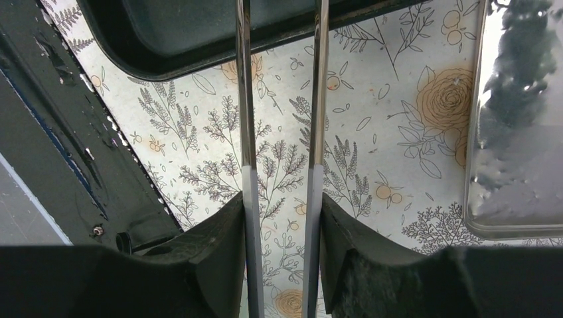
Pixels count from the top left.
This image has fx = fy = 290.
Suppose two copies of the mottled metal tray seen at (514,149) slid sideways at the same speed in opposite directions. Which way, left or right, is the one that exits the photo last going? -> left
Trimming one side off the image so that the part of the mottled metal tray seen at (514,149) is cut out, which side goes, the right or left? -> right
